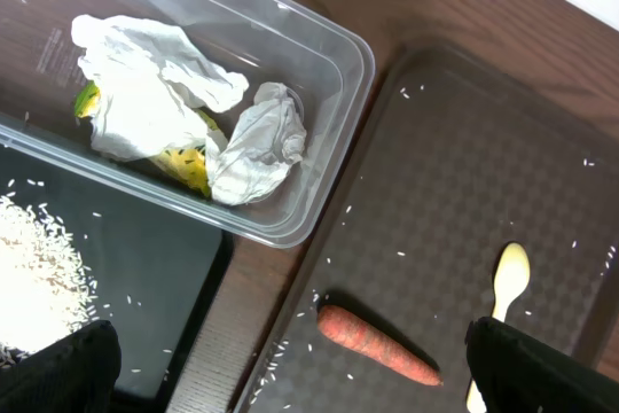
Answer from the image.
Should the end effector go left or right so it's aligned with the white tissue at x=248, y=168?
left

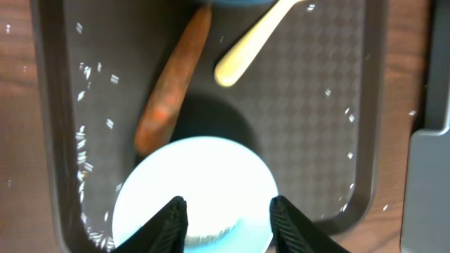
Should the end effector go left or right so it's aligned with the white bowl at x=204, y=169?
left

